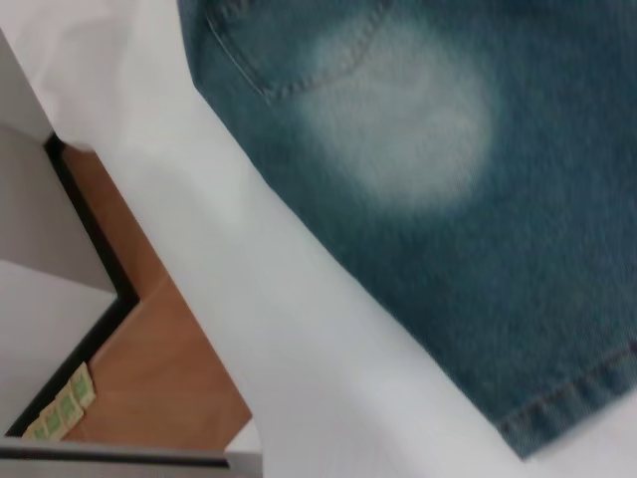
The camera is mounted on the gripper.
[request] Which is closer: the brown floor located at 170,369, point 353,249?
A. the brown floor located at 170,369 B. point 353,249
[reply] B. point 353,249
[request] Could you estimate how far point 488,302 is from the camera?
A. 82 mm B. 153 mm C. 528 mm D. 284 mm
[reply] D. 284 mm
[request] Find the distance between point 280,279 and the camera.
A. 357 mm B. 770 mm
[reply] A. 357 mm
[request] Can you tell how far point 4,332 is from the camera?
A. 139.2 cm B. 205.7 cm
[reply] A. 139.2 cm
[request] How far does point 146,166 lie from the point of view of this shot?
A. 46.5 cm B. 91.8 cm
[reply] A. 46.5 cm
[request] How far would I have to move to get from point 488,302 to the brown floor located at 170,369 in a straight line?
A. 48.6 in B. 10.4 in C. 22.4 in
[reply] A. 48.6 in
